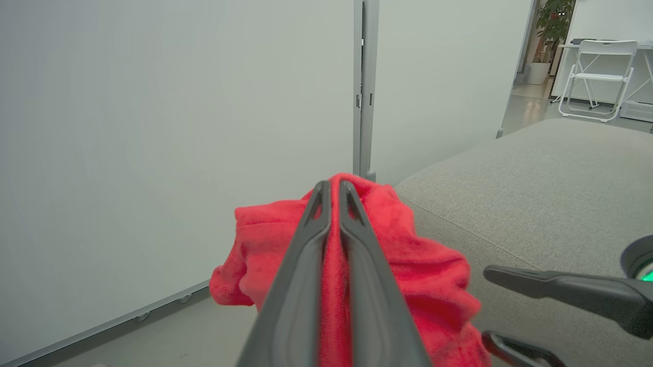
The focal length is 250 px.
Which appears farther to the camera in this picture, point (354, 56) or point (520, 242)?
point (354, 56)

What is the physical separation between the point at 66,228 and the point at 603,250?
84.9 centimetres

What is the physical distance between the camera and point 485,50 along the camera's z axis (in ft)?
3.125

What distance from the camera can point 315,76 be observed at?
23.78 inches

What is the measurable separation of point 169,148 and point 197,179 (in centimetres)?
8.6

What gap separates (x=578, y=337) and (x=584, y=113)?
3461mm

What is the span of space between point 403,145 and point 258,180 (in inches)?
20.76

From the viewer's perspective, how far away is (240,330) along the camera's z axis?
57.5 centimetres

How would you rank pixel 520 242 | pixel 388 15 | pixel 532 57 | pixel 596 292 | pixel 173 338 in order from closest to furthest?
pixel 596 292 < pixel 520 242 < pixel 173 338 < pixel 388 15 < pixel 532 57

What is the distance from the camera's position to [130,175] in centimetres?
45.2

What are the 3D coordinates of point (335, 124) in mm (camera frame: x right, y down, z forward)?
(24, -143, 692)

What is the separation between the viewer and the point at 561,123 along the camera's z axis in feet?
2.831

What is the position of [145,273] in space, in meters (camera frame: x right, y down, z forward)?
(-0.390, 0.209, 0.526)

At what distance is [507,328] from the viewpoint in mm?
354

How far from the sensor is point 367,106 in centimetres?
73.6

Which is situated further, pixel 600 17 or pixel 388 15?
pixel 600 17

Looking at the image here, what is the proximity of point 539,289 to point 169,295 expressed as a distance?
0.689m

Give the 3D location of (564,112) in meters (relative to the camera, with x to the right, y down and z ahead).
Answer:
(2.658, -0.716, 2.704)

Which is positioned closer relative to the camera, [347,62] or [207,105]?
[207,105]

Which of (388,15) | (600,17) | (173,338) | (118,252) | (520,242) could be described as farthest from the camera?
(600,17)

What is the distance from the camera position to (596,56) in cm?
227.8

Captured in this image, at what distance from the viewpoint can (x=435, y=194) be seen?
0.495m

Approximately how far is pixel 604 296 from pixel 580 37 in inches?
151.10
